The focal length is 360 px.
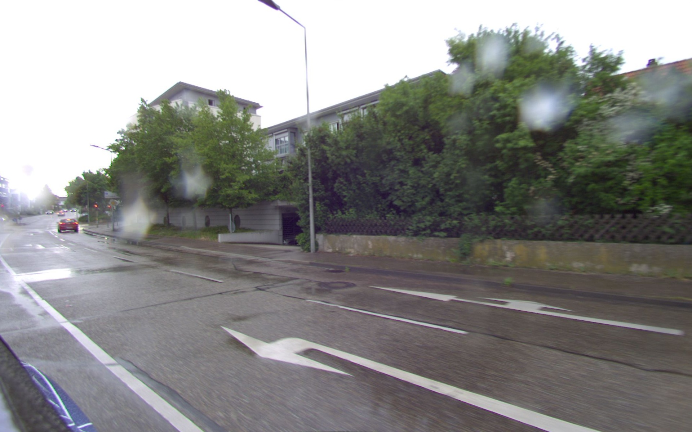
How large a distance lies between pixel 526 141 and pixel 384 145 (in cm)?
431

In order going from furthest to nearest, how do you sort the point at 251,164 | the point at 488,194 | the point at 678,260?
1. the point at 251,164
2. the point at 488,194
3. the point at 678,260

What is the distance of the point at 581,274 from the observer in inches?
314

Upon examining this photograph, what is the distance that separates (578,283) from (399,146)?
19.2 ft

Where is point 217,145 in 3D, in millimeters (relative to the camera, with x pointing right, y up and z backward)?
(-6908, 3788, -20223)

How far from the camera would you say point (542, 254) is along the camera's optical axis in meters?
8.63

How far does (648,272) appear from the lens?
734 cm

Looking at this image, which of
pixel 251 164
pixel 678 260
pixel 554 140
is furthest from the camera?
pixel 251 164

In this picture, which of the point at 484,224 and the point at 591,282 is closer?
the point at 591,282

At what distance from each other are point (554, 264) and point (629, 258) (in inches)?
54.7

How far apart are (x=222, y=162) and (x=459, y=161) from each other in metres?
14.1

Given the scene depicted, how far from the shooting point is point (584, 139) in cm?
803

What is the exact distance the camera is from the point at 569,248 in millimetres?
8232

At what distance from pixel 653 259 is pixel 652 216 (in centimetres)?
90

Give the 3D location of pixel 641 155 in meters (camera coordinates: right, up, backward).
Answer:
(6.26, 1.20, -7.48)

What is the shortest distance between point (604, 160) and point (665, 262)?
2291mm

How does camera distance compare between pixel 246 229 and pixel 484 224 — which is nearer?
pixel 484 224

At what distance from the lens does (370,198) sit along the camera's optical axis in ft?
40.4

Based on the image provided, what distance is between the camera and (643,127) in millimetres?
7378

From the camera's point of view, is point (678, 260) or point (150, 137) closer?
point (678, 260)

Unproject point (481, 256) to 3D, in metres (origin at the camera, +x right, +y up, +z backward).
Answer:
(3.74, -1.07, -9.55)

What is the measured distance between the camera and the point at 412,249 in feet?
35.9

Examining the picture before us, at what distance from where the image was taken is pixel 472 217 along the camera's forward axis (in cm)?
1061
